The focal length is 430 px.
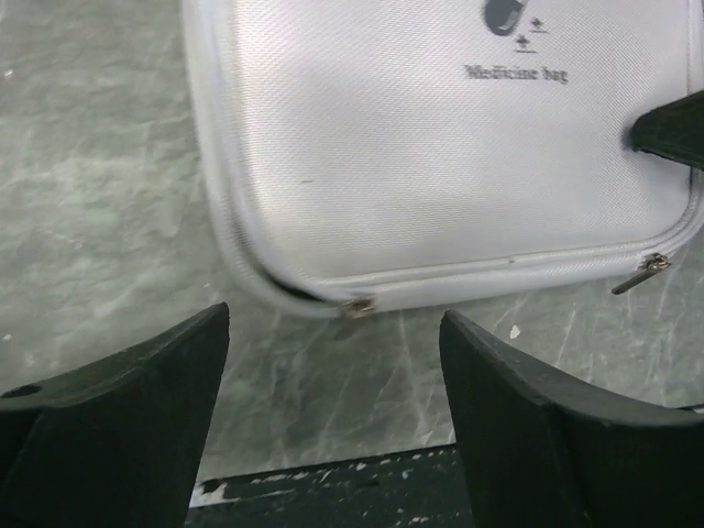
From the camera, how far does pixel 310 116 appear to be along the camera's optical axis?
0.154m

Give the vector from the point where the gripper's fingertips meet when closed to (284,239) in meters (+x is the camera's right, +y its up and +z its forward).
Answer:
(-0.017, 0.027, 0.003)

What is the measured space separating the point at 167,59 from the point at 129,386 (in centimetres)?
19.8

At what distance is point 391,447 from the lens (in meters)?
0.269

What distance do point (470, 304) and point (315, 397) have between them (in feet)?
0.392

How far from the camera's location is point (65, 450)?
0.064 meters

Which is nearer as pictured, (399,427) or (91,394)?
(91,394)

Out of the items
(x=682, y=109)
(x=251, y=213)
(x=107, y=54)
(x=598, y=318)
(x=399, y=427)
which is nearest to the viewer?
(x=251, y=213)

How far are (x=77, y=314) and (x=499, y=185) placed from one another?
8.18 inches

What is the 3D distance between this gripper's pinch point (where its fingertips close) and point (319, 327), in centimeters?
10.5

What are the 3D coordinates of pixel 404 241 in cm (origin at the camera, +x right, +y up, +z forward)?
(2.1, 1.0, 17.1)

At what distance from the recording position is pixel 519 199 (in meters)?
0.190

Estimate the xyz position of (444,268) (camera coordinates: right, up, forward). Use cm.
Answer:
(3.9, -0.1, 17.9)

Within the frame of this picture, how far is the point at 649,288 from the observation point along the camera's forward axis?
352 millimetres

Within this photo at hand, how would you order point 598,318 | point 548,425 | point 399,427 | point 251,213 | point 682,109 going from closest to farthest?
point 548,425 < point 251,213 < point 682,109 < point 399,427 < point 598,318

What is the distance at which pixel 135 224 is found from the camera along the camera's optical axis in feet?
0.713

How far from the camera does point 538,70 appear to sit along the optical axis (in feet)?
0.630

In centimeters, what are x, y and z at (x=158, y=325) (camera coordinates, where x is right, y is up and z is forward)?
(-9.9, -3.0, 22.2)

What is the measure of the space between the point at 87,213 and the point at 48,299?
45 millimetres

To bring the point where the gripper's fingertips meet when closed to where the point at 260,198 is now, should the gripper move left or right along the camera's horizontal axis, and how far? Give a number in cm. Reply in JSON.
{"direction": "left", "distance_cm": 2.5}

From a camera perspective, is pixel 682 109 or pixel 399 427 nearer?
pixel 682 109

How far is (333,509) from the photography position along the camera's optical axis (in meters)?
0.255

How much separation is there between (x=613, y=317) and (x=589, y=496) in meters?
0.327

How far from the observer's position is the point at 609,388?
33.7 centimetres

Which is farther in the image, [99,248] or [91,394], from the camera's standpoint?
[99,248]

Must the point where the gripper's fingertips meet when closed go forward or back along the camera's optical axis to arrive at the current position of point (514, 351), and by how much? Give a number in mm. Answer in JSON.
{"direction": "back", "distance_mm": 47}

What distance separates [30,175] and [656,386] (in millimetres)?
459
